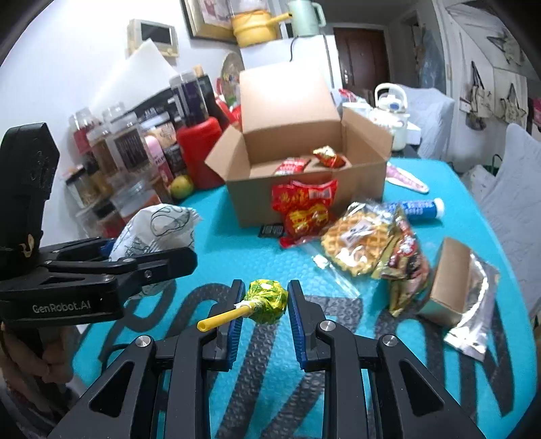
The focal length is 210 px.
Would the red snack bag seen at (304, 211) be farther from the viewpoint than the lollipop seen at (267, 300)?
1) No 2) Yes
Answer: 2)
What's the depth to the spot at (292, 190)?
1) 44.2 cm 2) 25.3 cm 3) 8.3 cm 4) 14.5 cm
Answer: 2)
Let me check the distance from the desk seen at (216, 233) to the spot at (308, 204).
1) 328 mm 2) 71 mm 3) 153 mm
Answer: 3)
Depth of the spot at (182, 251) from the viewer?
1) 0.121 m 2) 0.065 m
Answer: 1)
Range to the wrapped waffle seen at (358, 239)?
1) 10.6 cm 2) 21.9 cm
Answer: 2)
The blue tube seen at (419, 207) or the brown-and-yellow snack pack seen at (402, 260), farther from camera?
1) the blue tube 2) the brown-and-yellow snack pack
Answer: 1)
